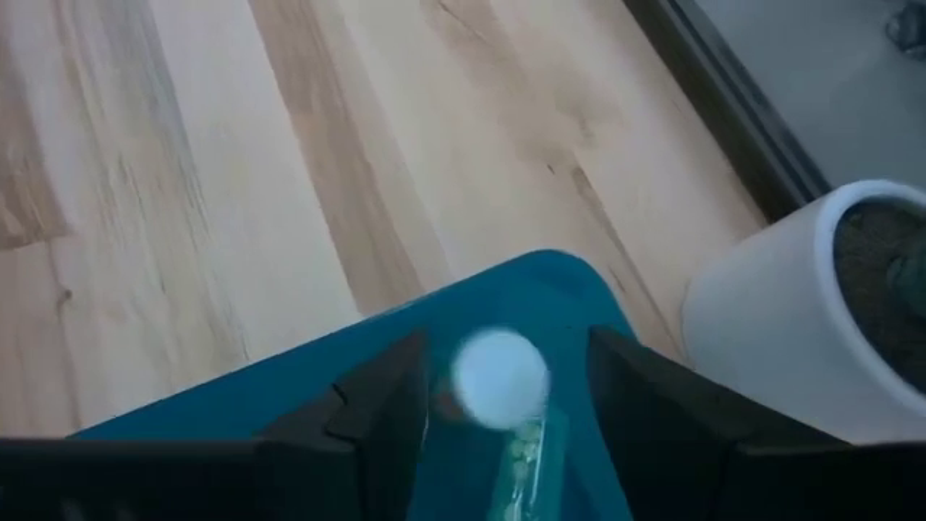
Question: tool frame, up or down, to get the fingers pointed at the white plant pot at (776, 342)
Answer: down

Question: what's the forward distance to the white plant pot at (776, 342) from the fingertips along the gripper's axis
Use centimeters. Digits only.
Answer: 5.5

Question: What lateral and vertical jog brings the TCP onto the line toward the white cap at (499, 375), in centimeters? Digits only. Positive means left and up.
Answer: (0.2, -1.8)

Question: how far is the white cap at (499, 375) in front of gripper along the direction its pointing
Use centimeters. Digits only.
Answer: 1.3

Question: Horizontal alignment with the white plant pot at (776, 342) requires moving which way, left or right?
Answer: right

